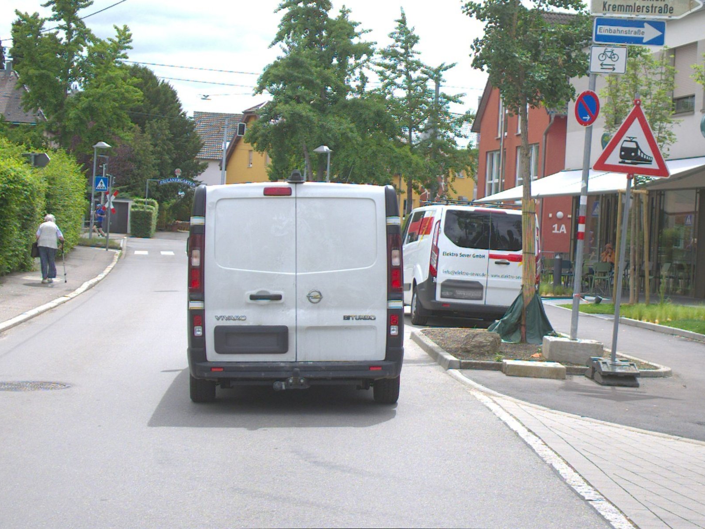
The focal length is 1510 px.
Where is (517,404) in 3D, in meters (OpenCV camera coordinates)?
(1.50, 1.27, 13.75)

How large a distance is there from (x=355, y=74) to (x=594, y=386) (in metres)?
51.4

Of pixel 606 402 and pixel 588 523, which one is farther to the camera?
pixel 606 402

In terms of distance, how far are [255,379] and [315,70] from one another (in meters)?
52.8

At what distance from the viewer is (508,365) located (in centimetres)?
1622

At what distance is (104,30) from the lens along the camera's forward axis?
213ft

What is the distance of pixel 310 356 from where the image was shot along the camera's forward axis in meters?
12.3

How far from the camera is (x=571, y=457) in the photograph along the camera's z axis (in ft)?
34.7

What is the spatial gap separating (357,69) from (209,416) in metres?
54.0

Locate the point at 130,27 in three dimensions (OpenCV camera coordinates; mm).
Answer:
(-9938, -10495, 67426)

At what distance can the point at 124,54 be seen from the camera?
6685 cm

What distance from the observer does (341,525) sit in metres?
8.12

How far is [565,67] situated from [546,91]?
50cm

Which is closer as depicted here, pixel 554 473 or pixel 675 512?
pixel 675 512

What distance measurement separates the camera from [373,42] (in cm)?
6460

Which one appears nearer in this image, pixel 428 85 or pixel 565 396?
pixel 565 396

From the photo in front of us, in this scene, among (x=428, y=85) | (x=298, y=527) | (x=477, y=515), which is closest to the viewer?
(x=298, y=527)

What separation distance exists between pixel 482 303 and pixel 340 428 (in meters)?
11.8

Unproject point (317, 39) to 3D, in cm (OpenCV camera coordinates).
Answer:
(-136, -851, 5754)

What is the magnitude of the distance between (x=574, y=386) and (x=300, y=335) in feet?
13.7

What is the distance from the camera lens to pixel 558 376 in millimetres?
15756

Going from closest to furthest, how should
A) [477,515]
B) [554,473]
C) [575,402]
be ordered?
[477,515] < [554,473] < [575,402]

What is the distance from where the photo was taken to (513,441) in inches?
443
